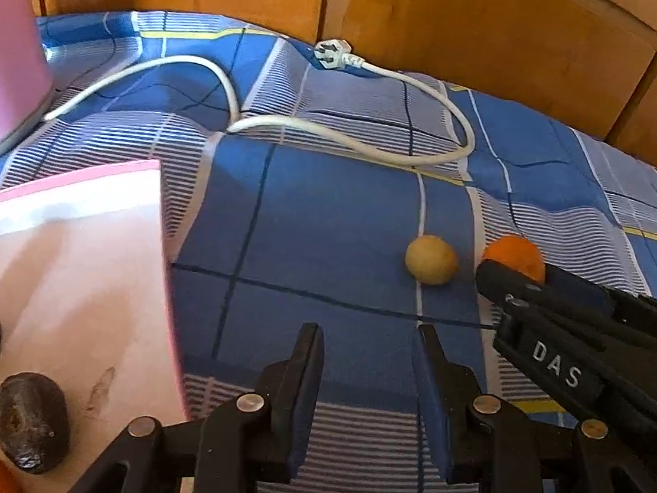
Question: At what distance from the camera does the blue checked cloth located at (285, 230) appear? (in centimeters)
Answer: I'd say 19.4 centimeters.

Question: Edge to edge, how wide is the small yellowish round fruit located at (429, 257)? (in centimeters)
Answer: Something like 2.8 centimeters.

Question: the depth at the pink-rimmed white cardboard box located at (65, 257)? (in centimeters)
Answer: That's 14.6 centimeters.

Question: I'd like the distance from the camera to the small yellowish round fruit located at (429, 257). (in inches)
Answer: I'd estimate 7.3 inches.

